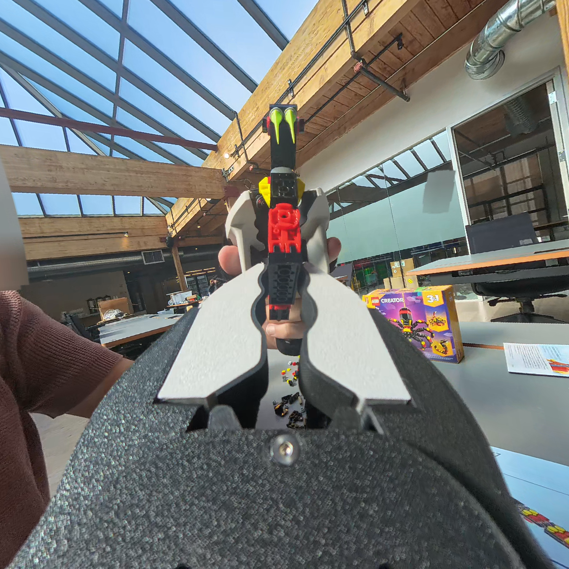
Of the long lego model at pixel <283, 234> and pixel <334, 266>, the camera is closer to the long lego model at pixel <283, 234>.
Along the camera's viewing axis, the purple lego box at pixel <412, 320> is 48.5 cm out.
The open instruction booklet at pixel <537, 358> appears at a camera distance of 39.2 cm.
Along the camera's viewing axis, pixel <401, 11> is 230.4 cm out.
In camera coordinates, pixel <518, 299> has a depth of 183.4 cm.
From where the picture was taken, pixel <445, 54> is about 303.8 cm away.
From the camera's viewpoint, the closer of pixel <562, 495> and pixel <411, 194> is pixel <562, 495>.
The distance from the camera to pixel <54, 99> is 466.0 cm.
